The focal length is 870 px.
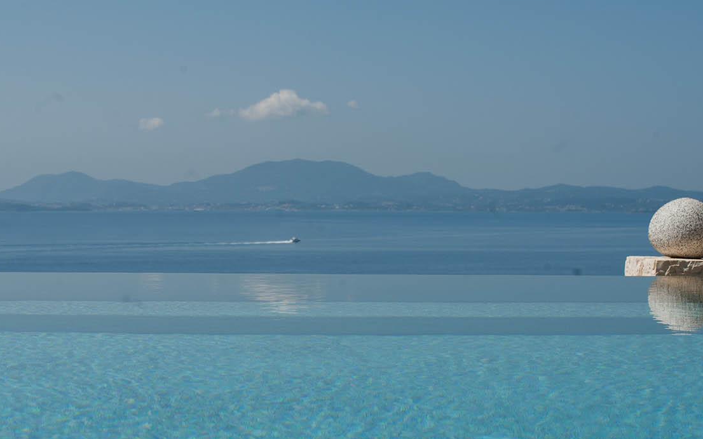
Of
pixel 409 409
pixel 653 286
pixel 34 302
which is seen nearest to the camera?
pixel 409 409

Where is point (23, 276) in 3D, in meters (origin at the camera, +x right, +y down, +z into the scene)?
(-5.76, 1.00, 14.83)

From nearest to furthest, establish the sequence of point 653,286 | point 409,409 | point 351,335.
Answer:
point 409,409, point 351,335, point 653,286

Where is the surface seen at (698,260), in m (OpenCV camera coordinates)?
(5.58, 0.68, 14.93)

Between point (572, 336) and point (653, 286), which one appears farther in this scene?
point (653, 286)

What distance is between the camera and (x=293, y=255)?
47880mm

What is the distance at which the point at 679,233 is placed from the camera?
14638 millimetres

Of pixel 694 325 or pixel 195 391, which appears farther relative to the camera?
pixel 694 325

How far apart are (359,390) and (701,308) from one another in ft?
21.2

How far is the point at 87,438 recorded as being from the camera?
16.8 ft

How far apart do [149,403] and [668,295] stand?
9.07 m

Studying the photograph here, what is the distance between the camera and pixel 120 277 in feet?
48.0

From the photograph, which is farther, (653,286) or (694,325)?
(653,286)

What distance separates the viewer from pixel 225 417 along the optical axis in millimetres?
5700

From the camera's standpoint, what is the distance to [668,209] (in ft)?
48.8

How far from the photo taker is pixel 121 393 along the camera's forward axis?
6239 mm

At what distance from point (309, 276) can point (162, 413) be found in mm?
9871

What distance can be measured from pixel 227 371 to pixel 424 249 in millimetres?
48646

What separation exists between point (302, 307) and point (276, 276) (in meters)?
4.40

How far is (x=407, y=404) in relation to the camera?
20.2ft

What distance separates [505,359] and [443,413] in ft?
6.73

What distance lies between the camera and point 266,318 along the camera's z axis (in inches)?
392

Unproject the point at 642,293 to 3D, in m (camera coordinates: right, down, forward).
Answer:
(4.11, 1.08, 13.00)
